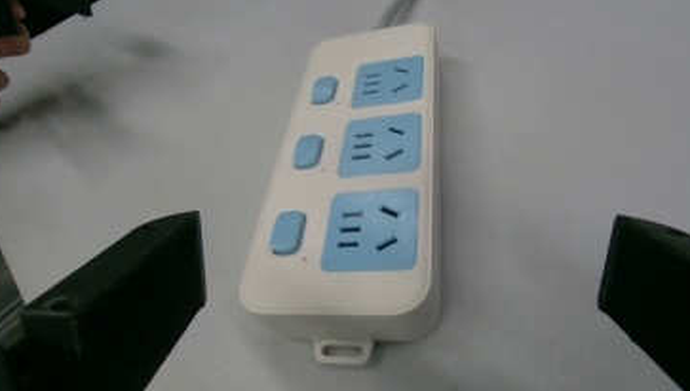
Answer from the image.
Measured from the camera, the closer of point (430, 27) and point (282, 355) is point (282, 355).
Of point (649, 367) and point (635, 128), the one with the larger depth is point (635, 128).
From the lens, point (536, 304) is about 6 inches away.
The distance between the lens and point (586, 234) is 6 inches.
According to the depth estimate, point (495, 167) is 7 inches from the camera.
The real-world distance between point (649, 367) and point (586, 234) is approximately 2 inches.
